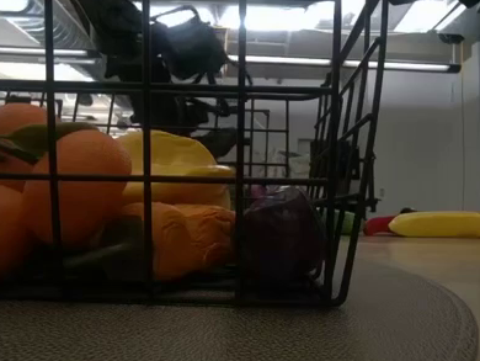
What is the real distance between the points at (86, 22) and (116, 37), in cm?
4.3
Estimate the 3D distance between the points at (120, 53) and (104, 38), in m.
0.04
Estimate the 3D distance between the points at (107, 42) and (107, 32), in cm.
1.4
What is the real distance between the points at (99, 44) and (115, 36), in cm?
3.6
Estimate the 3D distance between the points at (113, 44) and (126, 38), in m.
0.02
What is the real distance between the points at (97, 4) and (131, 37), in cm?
4.9
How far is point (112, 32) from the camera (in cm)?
46.9
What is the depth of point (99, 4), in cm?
46.1
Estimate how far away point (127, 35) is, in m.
0.48
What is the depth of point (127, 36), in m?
0.48
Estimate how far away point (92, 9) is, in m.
0.46
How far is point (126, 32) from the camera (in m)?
0.47
